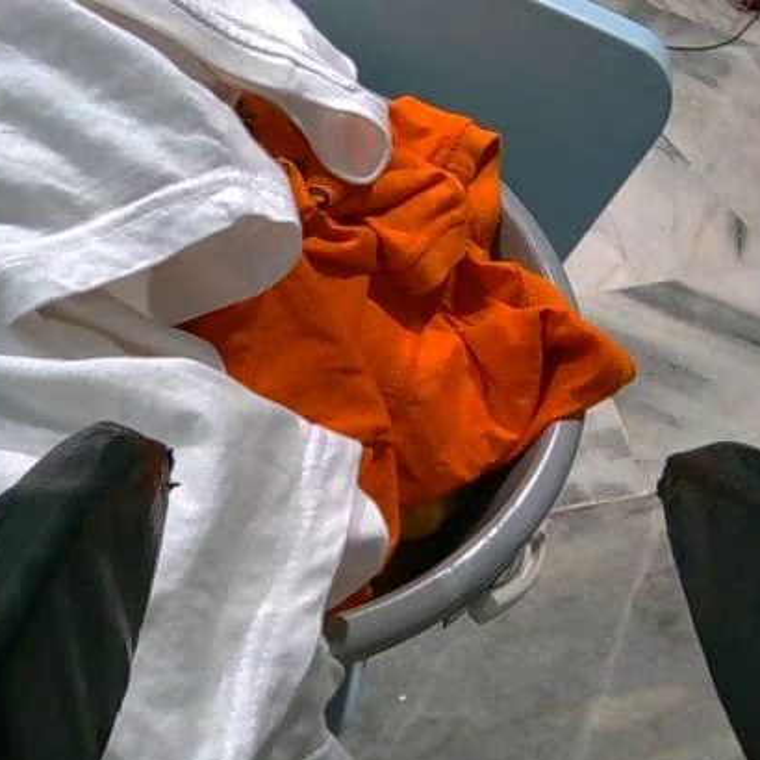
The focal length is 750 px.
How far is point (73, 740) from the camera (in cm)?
7.4
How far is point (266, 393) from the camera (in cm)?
26.8
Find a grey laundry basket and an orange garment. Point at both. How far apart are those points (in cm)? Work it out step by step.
Grey laundry basket: at (492, 560), depth ≈ 26.7 cm
Orange garment: at (421, 347), depth ≈ 32.0 cm
Offset in the image plane ≈ 8.5 cm
Depth offset = 32.0 − 26.7 = 5.3 cm
Straight-line distance = √(offset in the image plane² + depth offset²) = √(8.5² + 5.3²) = 10.0 cm
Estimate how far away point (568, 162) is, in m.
0.426
